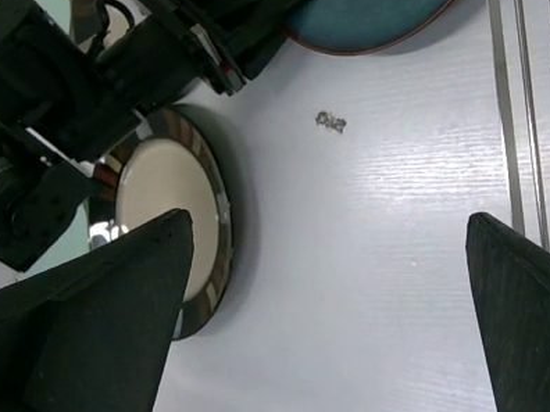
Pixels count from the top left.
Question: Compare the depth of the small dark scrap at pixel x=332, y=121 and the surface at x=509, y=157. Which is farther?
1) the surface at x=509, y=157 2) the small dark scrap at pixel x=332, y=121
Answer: 2) the small dark scrap at pixel x=332, y=121

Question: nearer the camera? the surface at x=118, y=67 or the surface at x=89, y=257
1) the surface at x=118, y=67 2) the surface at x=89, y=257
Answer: 2) the surface at x=89, y=257

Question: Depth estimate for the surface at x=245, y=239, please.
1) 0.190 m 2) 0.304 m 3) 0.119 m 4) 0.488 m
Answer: 4) 0.488 m

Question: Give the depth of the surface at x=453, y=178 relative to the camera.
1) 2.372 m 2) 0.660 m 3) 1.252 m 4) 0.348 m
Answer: 4) 0.348 m

